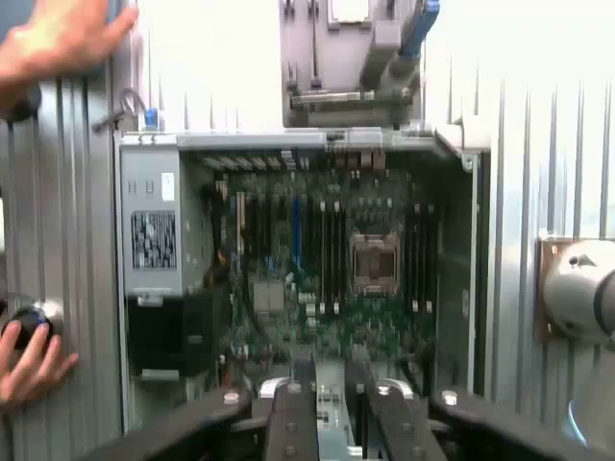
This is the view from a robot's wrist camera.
Give the depth of the spot at (348, 70) relative to the camera.
[a] 30.6 cm
[b] 12.2 cm
[c] 19.3 cm
Answer: a
I'd like the distance from the camera to the spot at (203, 242).
[a] 20.6 cm
[b] 30.4 cm
Answer: b
Distance of the spot at (508, 108) relative to the spot at (348, 70)?
[a] 13.2 cm
[b] 26.9 cm
[c] 6.5 cm
[d] 3.2 cm
Answer: a
